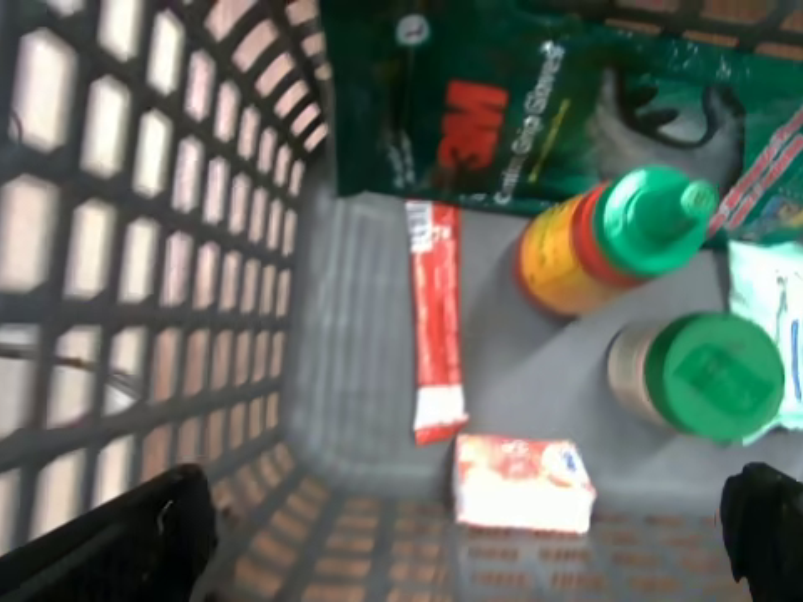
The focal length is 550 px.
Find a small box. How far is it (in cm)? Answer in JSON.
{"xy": [521, 482], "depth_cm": 28.7}
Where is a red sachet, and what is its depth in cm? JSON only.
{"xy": [437, 318], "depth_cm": 33.0}
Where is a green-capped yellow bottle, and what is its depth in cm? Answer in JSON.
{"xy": [609, 243], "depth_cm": 19.8}
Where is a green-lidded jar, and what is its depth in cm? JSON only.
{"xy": [701, 377], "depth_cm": 26.8}
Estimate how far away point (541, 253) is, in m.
0.265
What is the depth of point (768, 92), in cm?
25.1
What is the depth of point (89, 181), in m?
0.149
